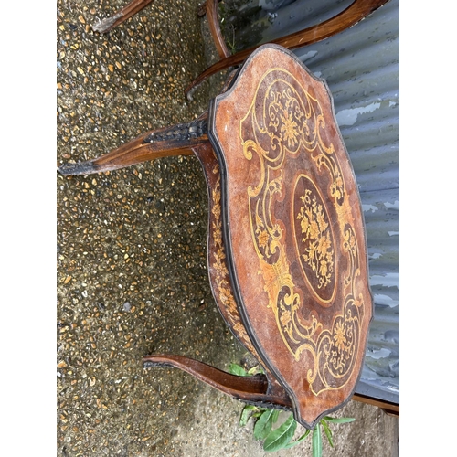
the wooden table leg seen at (145, 148) width across (metres): 0.06
depth of the wooden table leg seen at (145, 148) (metres): 1.47
